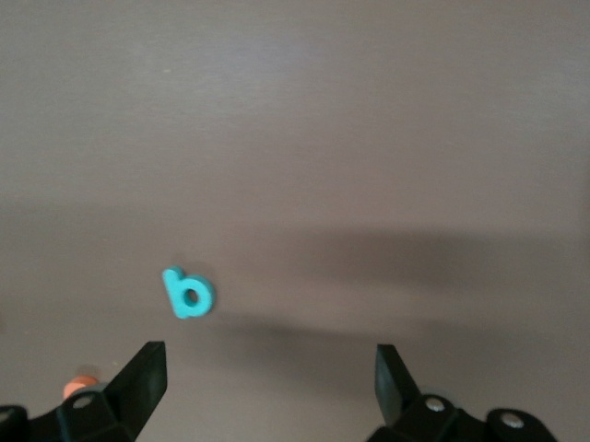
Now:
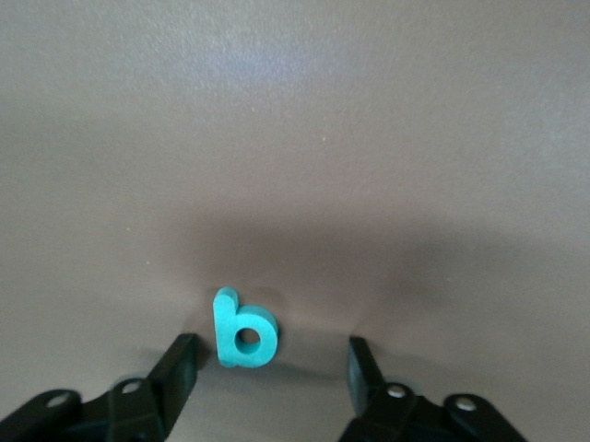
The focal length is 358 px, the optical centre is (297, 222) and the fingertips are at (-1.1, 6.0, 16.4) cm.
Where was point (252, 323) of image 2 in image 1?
[191, 285]
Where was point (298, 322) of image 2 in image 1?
[227, 283]
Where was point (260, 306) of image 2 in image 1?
[197, 274]
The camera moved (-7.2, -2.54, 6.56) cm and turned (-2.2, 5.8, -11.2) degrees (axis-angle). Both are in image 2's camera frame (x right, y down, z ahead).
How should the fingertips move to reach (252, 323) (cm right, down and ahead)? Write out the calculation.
In image 1: (191, 285)
Lens distortion: small
Without the rotation = (191, 285) rotated by (2.2, -5.8, 11.2) degrees = (142, 247)
Disparity in x = 142 - 252 = -110 px
Pixels from centre = 142 - 297 = -155 px
Depth = (focal length * move right - pixels from centre * move ahead) / disparity = (358 * (-7.2) - (-155) * 6.56) / (-110) = (-2577.6 - (-1016.8)) / (-110) = -1560.8 / (-110) = 14.2 cm
Right of the camera = (x - centre x) * depth / focal length = (252 - 297) * 14.2 / 358 = -1.8 cm
Down from the camera = (y - centre y) * depth / focal length = (323 - 222) * 14.2 / 358 = 4.0 cm
Offset = (right, down, depth) - fingertips = (-1.8, 4.0, 14.2) - (-1.1, 6.0, 16.4) = (-0.7, -2.0, -2.2) cm
Between the fingers? no
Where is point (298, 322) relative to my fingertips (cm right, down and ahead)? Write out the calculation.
In image 1: (227, 283)
Lens distortion: small
Without the rotation = (227, 283) rotated by (2.2, -5.8, 11.2) degrees = (180, 252)
Disparity in x = 180 - 298 = -118 px
Pixels from centre = 180 - 297 = -117 px
Depth = (focal length * move right - pixels from centre * move ahead) / disparity = (358 * (-7.2) - (-117) * 6.56) / (-118) = (-2577.6 - (-767.52)) / (-118) = -1810.08 / (-118) = 15.3 cm
Right of the camera = (x - centre x) * depth / focal length = (298 - 297) * 15.3 / 358 = 0.0 cm
Down from the camera = (y - centre y) * depth / focal length = (322 - 222) * 15.3 / 358 = 4.3 cm
Offset = (right, down, depth) - fingertips = (0.0, 4.3, 15.3) - (-1.1, 6.0, 16.4) = (1.1, -1.7, -1.1) cm
Between the fingers? maybe
